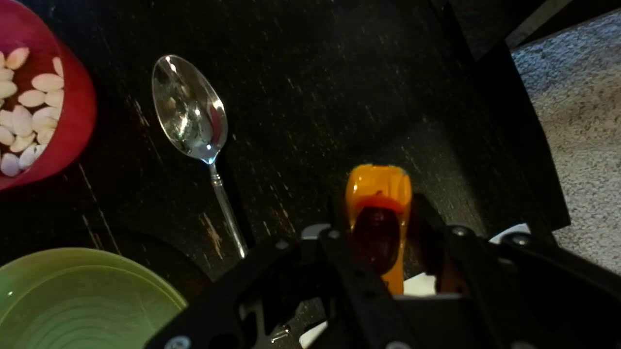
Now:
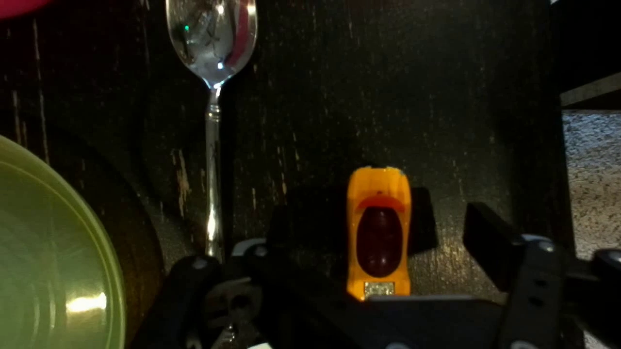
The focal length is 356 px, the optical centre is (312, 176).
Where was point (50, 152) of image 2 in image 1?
[119, 247]
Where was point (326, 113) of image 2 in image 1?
[295, 149]
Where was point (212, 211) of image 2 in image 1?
[241, 248]
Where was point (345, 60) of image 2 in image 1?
[295, 106]
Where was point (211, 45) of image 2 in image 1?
[198, 136]
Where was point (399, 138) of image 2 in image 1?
[354, 146]
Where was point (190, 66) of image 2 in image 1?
[189, 154]
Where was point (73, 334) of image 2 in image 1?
out of view
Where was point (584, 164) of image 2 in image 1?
[570, 81]
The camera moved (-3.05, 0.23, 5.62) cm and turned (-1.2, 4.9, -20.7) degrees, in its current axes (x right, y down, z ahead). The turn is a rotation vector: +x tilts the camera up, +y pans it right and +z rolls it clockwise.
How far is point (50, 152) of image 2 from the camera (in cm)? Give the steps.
In image 1: (119, 247)
Lens distortion: small
With the camera's turn undone = (119, 247) rotated by (1.2, -4.9, 20.7) degrees = (66, 161)
Parallax in x = 66 − 50 = 16 px
Pixels from centre = 66 − 312 = -246 px
Depth = (focal length × move right − pixels from centre × move ahead) / parallax = (356 × (-3.05) − (-246) × 5.62) / 16 = (-1085.8 − (-1382.52)) / 16 = 296.72 / 16 = 18.5 cm
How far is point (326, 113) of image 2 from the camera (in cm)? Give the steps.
In image 1: (295, 149)
Lens distortion: small
With the camera's turn undone = (295, 149) rotated by (1.2, -4.9, 20.7) degrees = (277, 132)
Parallax in x = 277 − 326 = -49 px
Pixels from centre = 277 − 312 = -35 px
Depth = (focal length × move right − pixels from centre × move ahead) / parallax = (356 × (-3.05) − (-35) × 5.62) / (-49) = (-1085.8 − (-196.7)) / (-49) = -889.1 / (-49) = 18.1 cm
